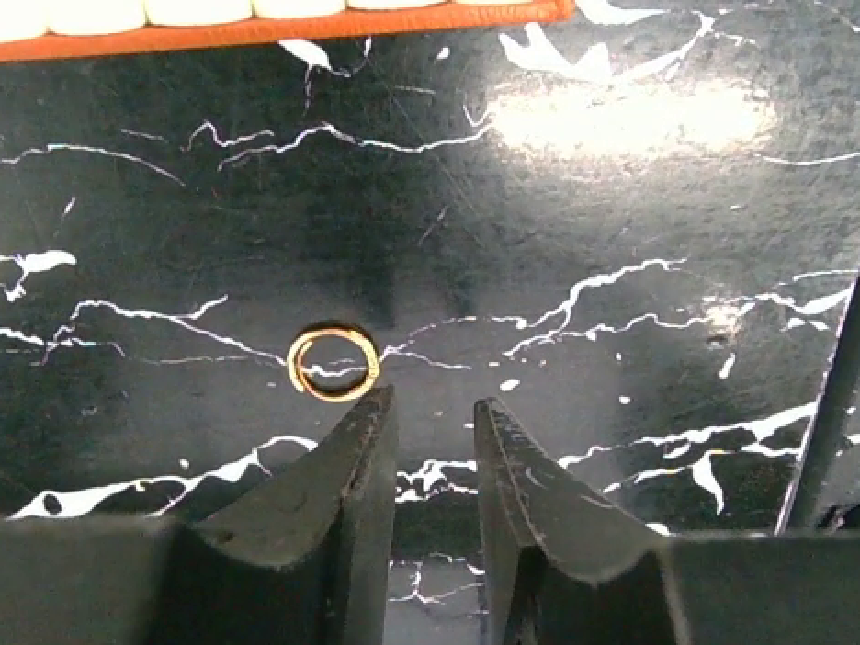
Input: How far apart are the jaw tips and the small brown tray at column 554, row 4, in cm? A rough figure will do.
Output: 8 cm
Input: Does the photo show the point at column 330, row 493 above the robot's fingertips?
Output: no
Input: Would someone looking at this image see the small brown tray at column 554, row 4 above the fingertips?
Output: yes
